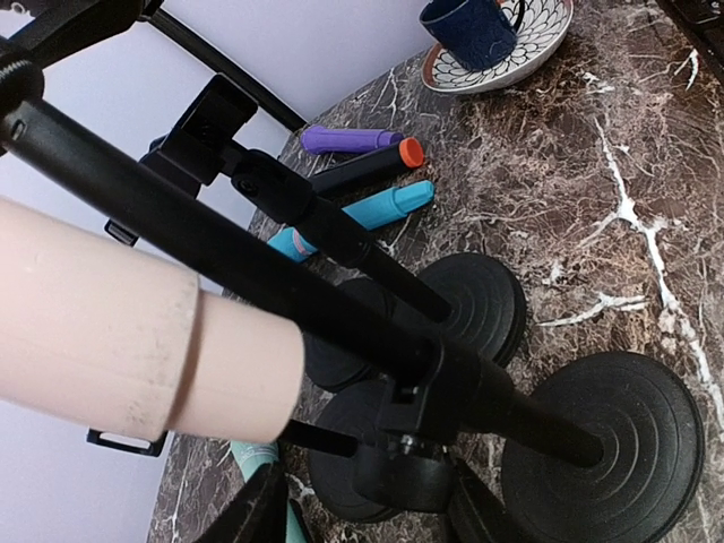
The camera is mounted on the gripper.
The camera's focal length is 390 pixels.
Suppose the blue cup gets flicked horizontally so it crosses the whole picture before leaving. Does it go left or right?
Answer: Left
Would the blue cup have to move rightward in the picture to reach its centre?
Answer: No
